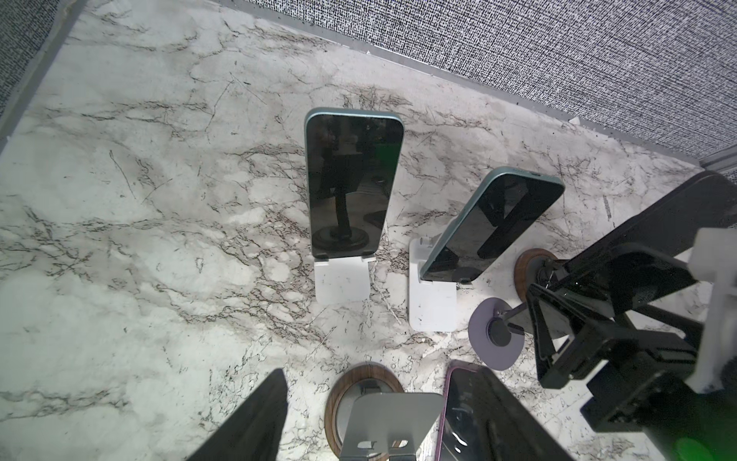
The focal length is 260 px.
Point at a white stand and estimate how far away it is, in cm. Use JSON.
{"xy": [342, 283], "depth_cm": 30.6}
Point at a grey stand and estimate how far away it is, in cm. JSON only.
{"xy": [388, 419], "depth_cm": 19.1}
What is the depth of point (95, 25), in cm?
31.5
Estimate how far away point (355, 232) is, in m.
0.250
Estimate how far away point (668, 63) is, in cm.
40.8
